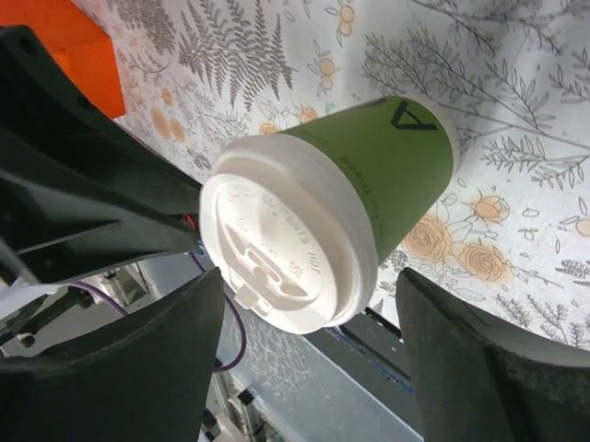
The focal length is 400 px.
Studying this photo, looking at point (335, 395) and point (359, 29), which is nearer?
point (359, 29)

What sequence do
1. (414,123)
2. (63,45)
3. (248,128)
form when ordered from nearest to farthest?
(414,123), (248,128), (63,45)

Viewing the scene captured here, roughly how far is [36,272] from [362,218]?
0.520 ft

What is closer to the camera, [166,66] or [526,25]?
[526,25]

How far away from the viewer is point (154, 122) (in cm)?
50.3

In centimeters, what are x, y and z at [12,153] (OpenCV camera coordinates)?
(-11.3, -2.7, 16.3)

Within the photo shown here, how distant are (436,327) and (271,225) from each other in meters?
0.074

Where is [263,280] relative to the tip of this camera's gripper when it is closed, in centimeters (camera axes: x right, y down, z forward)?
(-1.9, 0.6, 2.5)

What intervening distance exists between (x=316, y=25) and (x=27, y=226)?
0.194 m

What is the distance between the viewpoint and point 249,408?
82.8cm

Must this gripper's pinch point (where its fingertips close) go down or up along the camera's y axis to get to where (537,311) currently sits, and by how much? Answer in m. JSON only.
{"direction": "down", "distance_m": 0.034}

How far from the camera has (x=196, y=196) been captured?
0.211m

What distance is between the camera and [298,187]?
14.2 cm

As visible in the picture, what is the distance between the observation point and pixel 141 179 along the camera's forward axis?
0.209 meters

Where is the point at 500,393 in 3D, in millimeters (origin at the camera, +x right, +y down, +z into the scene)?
(34, 29, 64)

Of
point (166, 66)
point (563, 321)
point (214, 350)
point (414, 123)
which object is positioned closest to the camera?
point (214, 350)

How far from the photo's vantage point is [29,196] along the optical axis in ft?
0.601

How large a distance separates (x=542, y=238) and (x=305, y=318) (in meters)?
0.136

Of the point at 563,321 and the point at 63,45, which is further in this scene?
the point at 63,45

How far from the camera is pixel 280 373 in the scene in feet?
2.023

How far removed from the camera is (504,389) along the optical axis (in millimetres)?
63

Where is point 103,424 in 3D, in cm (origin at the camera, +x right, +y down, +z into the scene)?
(-3.1, 3.3, 6.5)

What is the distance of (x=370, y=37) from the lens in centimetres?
22.3

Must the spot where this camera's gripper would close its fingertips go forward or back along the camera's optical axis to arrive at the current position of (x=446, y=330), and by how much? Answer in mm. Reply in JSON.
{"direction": "back", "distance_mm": 60}

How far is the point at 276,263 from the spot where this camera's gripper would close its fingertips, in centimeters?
1.8

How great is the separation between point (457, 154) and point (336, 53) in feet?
0.320

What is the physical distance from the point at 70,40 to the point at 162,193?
0.361 m
